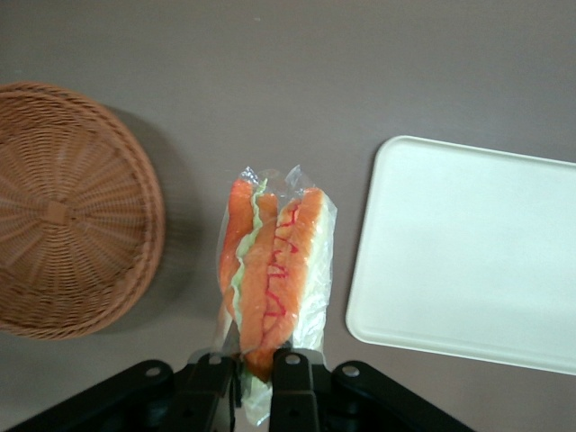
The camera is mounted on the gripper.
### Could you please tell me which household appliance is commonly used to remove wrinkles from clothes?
An iron

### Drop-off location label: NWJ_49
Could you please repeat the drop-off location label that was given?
NWJ_49

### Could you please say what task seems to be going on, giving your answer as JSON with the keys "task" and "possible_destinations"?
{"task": "picking up or placing a plastic-wrapped bread roll", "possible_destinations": ["wicker basket", "pale tray"]}

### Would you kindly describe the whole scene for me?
A black gripper reaches in from the bottom edge over a plain grey surface, with a bread roll in clear plastic between its fingers. A round brown woven basket is on the left, and a pale rectangular tray is on the right. Both the basket and the tray look empty.

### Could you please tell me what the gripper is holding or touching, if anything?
A plastic-wrapped hot dog or sandwich

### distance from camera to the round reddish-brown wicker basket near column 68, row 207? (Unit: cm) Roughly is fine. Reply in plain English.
The camera sees the round reddish-brown wicker basket near column 68, row 207 at a depth of 43 centimeters.

